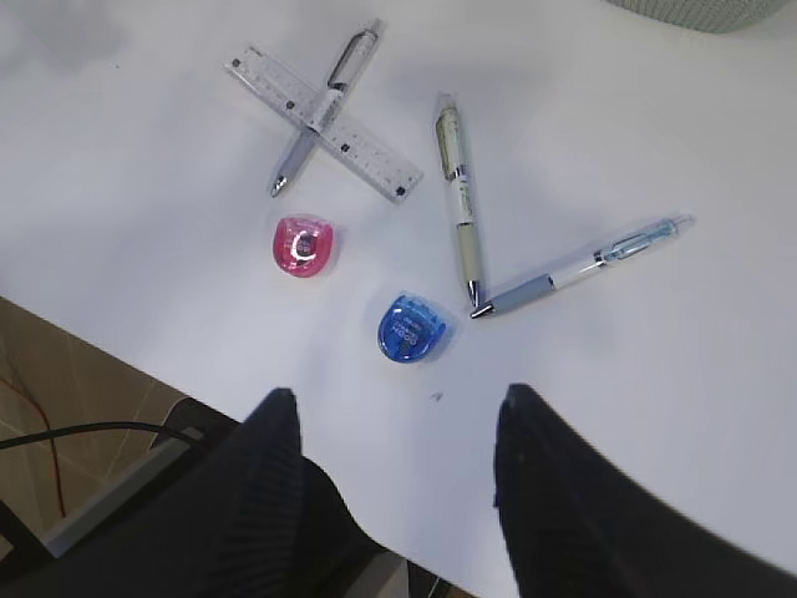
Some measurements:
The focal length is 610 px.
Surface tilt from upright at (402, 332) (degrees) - 89°
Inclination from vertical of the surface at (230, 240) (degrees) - 90°
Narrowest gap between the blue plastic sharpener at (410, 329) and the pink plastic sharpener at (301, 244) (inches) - 2.1 inches
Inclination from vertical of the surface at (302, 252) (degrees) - 82°
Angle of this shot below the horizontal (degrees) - 78°
